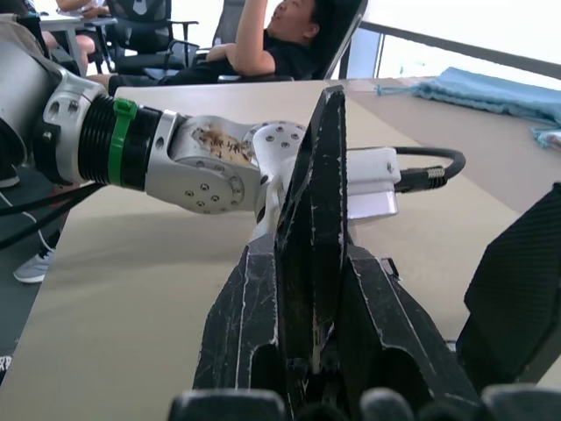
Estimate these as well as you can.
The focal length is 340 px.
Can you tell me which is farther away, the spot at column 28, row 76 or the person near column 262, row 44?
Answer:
The person near column 262, row 44 lies farther out.
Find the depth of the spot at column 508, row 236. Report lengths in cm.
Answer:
Roughly 8.5 centimetres from the viewpoint.
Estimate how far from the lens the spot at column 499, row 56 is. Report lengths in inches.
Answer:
Close to 33.7 inches.
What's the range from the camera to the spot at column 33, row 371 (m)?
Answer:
Close to 0.182 metres.
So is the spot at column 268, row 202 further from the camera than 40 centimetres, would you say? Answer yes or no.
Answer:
no
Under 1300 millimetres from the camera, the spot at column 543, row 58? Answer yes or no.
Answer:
yes
